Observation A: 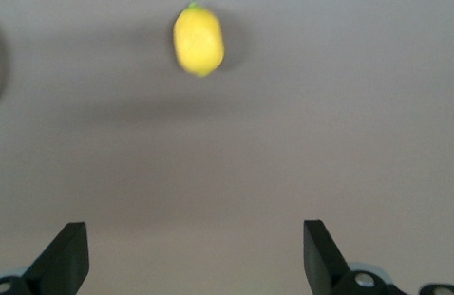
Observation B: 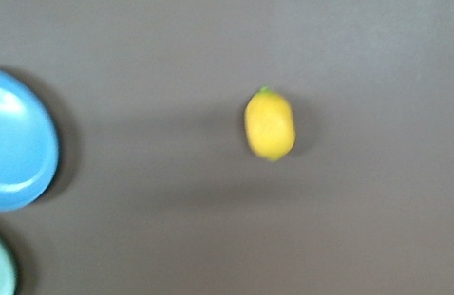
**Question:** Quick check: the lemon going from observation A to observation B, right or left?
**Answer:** right

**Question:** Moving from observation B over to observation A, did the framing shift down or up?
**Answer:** down

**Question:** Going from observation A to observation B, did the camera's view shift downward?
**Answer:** no

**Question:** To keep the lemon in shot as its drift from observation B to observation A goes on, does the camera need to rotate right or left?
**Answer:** left

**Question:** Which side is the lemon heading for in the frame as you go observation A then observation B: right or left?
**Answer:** right

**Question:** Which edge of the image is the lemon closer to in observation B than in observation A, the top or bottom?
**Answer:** bottom

